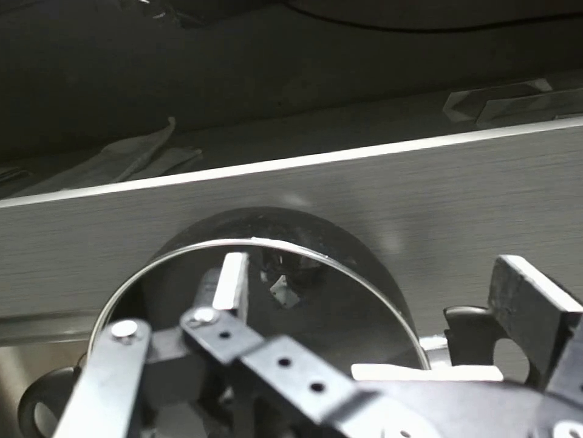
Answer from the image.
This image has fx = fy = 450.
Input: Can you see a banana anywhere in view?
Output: No, there is no banana in view.
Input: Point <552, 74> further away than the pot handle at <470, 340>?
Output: yep
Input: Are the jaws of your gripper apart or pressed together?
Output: Apart
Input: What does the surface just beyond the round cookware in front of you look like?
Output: It is a grey surface with a brushed, streaky finish and a pale edge, next to a dark, glossy area.
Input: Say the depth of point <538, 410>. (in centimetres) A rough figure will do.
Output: 8 centimetres
